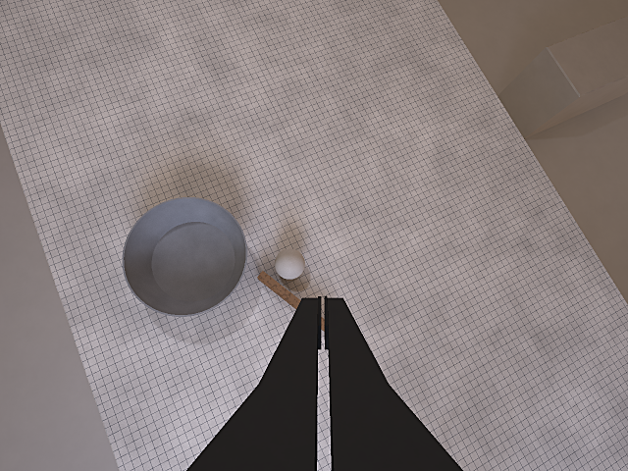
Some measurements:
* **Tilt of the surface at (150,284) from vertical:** 28°
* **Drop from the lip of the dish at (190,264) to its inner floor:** 0.043 m
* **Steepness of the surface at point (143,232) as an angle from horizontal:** 68°
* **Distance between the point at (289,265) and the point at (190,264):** 0.131 m
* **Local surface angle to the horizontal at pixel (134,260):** 68°
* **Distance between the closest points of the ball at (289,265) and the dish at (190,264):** 0.039 m
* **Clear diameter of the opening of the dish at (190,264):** 0.141 m
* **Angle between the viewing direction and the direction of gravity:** 15°
